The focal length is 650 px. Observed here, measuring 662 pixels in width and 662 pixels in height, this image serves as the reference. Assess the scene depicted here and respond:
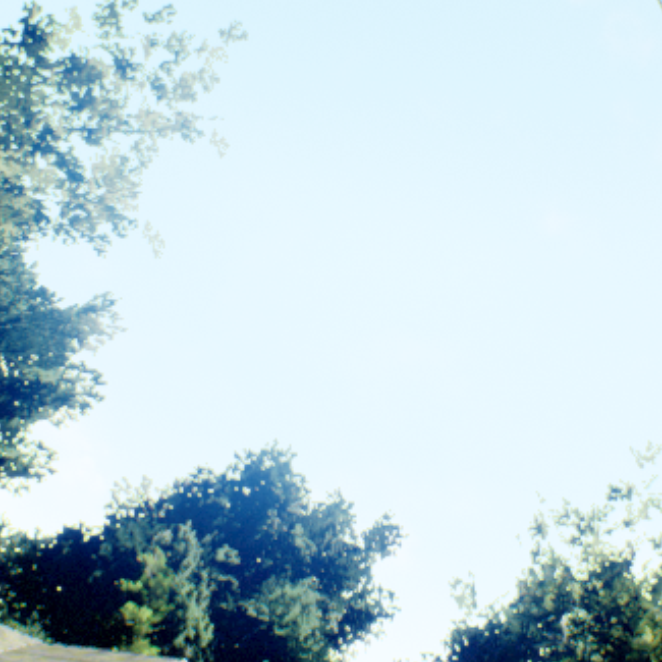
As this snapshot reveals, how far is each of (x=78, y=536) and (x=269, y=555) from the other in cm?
1708

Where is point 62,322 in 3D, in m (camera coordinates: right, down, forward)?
(-19.98, -0.93, 51.53)

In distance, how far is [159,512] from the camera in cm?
6983

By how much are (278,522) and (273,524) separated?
1.45 feet

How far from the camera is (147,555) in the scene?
51.2 meters

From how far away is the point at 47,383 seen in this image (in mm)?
49735

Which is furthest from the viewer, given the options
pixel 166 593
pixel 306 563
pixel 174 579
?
pixel 306 563

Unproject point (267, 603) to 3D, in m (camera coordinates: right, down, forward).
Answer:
(-4.61, 21.07, 54.70)

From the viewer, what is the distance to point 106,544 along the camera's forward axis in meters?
53.4

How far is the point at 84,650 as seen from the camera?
2718cm

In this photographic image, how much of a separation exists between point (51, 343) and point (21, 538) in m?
19.6

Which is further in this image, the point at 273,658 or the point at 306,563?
the point at 306,563

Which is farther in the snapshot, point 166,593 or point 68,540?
point 68,540

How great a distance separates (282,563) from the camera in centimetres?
6223

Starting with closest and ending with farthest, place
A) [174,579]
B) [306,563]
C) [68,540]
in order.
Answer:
[174,579], [68,540], [306,563]

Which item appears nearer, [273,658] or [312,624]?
[312,624]

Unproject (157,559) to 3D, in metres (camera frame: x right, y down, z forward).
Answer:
(-12.33, 16.33, 51.36)

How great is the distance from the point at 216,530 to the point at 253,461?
29.6 feet

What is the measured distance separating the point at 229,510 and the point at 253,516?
2765 millimetres

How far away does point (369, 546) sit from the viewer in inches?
2532

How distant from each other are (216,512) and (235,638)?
10779 millimetres

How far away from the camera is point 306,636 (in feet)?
173

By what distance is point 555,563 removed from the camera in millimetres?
43496
